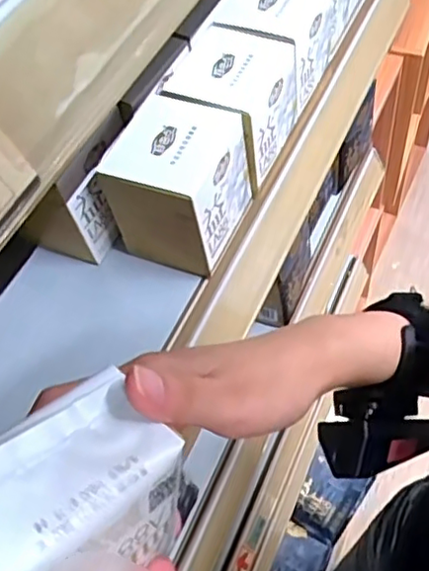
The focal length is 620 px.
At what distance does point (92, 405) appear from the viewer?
0.758 feet

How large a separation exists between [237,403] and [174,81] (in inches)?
9.08

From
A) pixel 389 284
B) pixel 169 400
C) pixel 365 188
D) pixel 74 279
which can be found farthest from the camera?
pixel 389 284

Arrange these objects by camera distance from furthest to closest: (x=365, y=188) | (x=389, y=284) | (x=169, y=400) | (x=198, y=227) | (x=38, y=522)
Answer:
(x=389, y=284) → (x=365, y=188) → (x=198, y=227) → (x=169, y=400) → (x=38, y=522)

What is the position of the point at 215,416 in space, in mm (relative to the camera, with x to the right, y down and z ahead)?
(1, 52, 251)

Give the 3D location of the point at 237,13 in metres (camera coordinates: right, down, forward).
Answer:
(0.016, -0.185, 0.415)

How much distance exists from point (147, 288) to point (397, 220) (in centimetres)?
134.5

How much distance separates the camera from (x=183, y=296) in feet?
1.319

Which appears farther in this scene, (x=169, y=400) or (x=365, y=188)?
(x=365, y=188)

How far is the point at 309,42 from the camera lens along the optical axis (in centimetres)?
41.6

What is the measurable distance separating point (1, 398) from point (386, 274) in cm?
139.2

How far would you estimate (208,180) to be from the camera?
0.352 metres

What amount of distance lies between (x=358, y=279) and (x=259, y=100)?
25.47 inches

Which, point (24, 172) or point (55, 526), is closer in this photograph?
point (24, 172)

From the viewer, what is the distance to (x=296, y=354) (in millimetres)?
289

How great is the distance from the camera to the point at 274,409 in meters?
0.266

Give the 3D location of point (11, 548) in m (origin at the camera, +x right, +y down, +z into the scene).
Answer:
(-0.061, 0.080, 0.196)

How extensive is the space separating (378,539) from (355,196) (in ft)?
1.249

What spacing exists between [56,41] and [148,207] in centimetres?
18.8

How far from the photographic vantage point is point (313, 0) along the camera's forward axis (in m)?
0.423

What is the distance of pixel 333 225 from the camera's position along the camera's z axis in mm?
728

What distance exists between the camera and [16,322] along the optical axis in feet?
1.344

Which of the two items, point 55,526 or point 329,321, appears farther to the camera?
point 329,321
